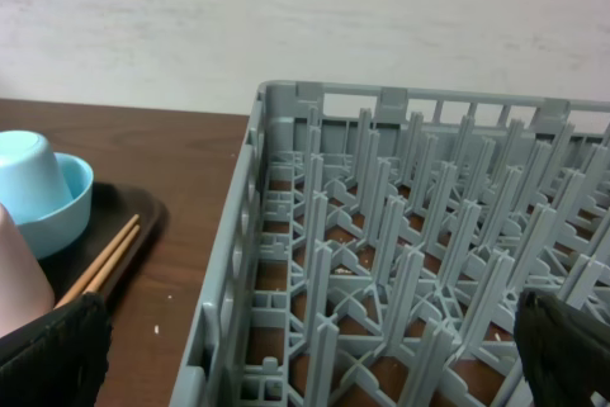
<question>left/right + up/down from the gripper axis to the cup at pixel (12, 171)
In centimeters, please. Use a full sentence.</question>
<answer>The sideways and vertical offset from the gripper's axis to the cup at pixel (12, 171) is 21.0 centimeters left and 4.7 centimeters down.</answer>
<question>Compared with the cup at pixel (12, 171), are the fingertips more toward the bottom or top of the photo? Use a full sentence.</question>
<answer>The fingertips are closer to the bottom edge than the cup at pixel (12, 171).</answer>
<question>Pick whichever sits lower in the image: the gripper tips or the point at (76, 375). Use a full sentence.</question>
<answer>In the image, the point at (76, 375) appears lower than the gripper tips.</answer>
